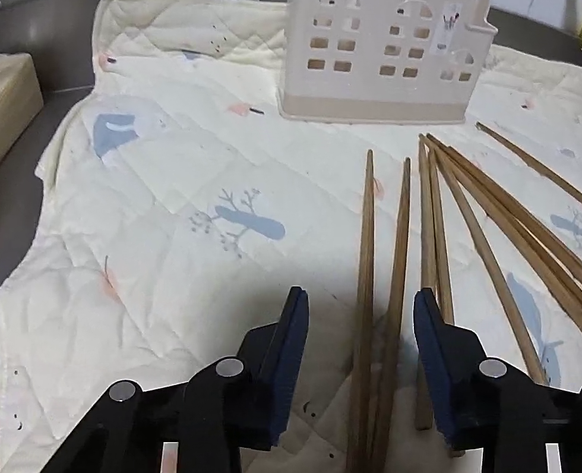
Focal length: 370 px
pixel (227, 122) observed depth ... 29.7 cm.
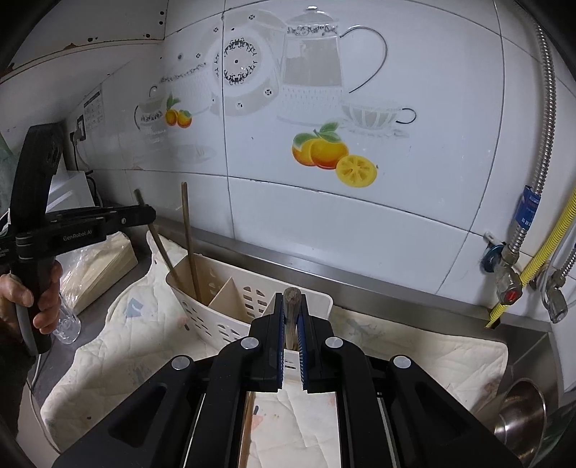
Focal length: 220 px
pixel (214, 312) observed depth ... 21.2 cm.
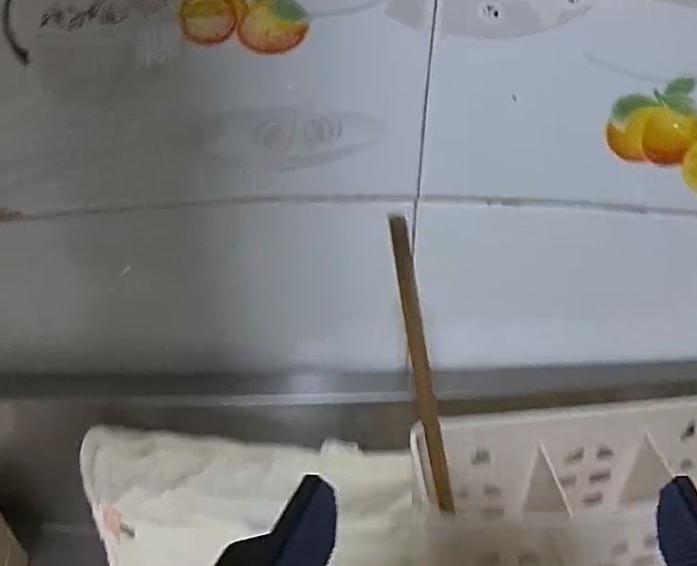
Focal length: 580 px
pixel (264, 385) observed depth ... 33.8 cm.
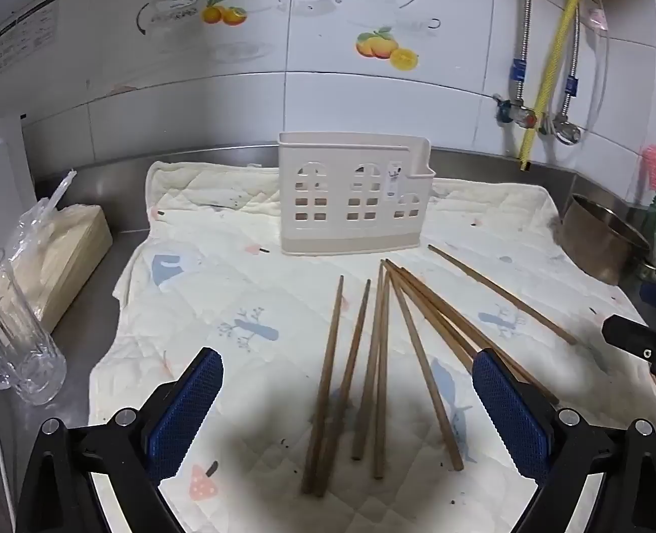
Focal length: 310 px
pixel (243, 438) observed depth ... 19.4 cm.
